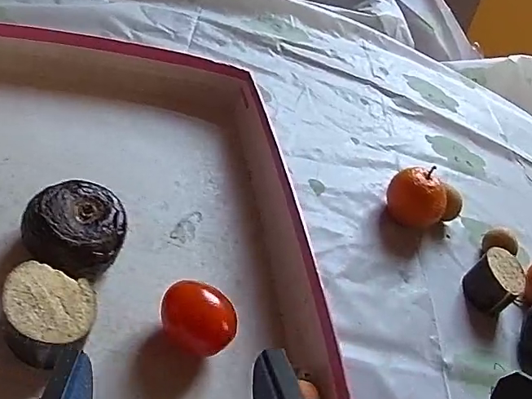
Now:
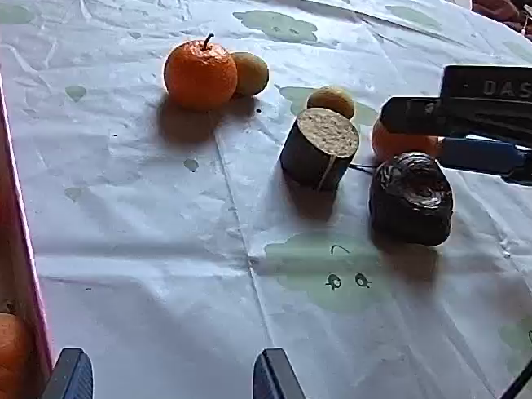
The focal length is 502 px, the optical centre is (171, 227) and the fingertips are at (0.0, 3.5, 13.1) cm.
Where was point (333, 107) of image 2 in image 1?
[508, 248]
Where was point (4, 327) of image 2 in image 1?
[307, 392]
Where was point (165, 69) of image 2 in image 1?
[390, 186]
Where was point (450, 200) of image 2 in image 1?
out of view
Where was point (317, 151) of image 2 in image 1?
[498, 286]
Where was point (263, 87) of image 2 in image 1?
[454, 217]
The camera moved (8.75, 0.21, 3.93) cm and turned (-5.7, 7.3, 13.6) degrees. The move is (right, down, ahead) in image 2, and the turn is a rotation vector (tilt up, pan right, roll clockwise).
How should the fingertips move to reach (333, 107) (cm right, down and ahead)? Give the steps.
In image 1: (508, 248)
Lens distortion: too large to triangulate
Depth ≈ 26.5 cm
Right of the camera ≈ 9.1 cm
Down from the camera ≈ -6.7 cm
From the fingertips = (right, down, depth) - fingertips = (9.1, -6.7, 26.5) - (0.0, 3.5, 13.1) = (9.1, -10.2, 13.4) cm
Between the fingers? no
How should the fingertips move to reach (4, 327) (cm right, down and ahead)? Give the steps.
In image 1: (307, 392)
Lens distortion: too large to triangulate
Depth ≈ 14.1 cm
Right of the camera ≈ -5.0 cm
Down from the camera ≈ 3.0 cm
From the fingertips = (right, down, depth) - fingertips = (-5.0, 3.0, 14.1) - (0.0, 3.5, 13.1) = (-5.0, -0.5, 1.0) cm
Between the fingers? maybe
